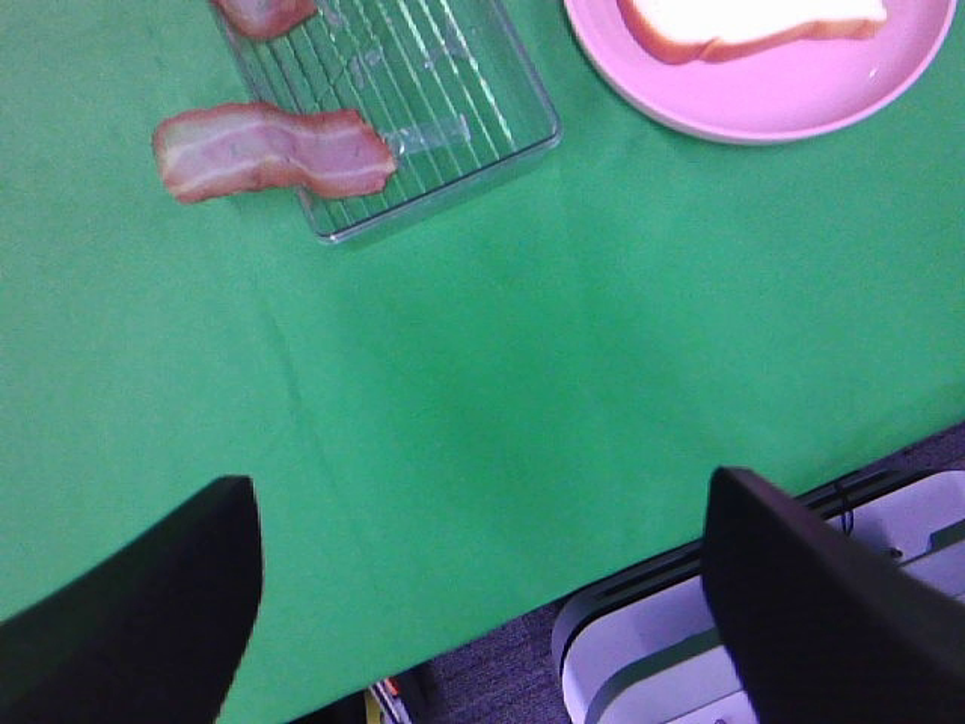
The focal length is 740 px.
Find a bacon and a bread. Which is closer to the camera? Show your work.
Bacon: at (226, 150), depth ≈ 34.3 cm
Bread: at (682, 30), depth ≈ 39.2 cm
Comparison: 34.3 < 39.2
Closer to the camera: bacon
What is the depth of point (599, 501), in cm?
38.7
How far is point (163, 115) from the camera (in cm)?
41.5
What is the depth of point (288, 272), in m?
0.40
